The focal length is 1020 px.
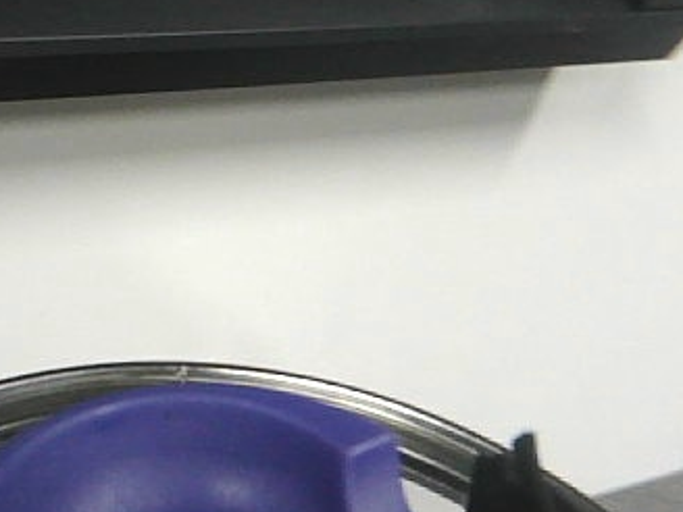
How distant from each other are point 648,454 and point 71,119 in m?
0.455

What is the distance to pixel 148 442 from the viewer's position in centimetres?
10.1

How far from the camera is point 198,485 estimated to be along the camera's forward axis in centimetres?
10.0

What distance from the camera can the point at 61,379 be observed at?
17.6 centimetres

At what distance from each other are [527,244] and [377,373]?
0.109 metres

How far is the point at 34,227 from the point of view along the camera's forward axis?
418mm

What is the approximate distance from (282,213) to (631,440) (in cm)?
31.8

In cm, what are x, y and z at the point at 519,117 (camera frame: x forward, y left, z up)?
(53.4, -9.0, 7.1)

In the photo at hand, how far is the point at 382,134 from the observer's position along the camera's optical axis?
494 millimetres

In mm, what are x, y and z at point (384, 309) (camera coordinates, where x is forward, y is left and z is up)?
(534, -22, -27)

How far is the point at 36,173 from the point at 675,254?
0.392 metres

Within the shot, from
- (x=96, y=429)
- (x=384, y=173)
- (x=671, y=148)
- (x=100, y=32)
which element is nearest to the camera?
(x=96, y=429)

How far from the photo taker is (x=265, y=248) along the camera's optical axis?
1.585 ft

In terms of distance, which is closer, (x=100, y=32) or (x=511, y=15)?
(x=100, y=32)

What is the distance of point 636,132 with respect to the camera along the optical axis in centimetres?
58.0

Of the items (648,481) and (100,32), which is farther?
(648,481)

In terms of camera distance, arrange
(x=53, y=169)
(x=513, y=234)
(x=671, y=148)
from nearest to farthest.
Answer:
(x=53, y=169)
(x=513, y=234)
(x=671, y=148)

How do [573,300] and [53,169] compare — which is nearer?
[53,169]

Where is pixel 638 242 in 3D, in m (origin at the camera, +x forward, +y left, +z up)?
(0.613, -0.169, 0.008)

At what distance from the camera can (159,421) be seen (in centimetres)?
10.2

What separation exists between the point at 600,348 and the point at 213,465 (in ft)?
1.821

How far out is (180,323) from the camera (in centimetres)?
47.4

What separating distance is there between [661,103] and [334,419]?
20.32 inches
